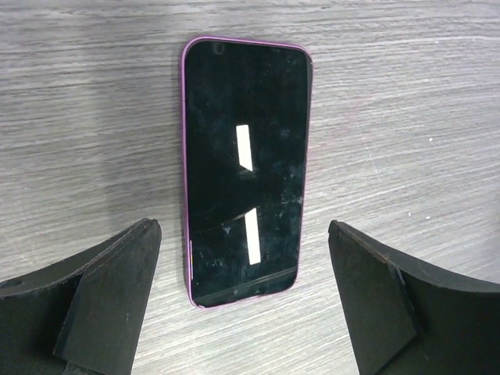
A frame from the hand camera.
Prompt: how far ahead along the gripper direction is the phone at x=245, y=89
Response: The phone at x=245, y=89: 0.056m.

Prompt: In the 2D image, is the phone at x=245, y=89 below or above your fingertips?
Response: In the 2D image, the phone at x=245, y=89 is above the fingertips.

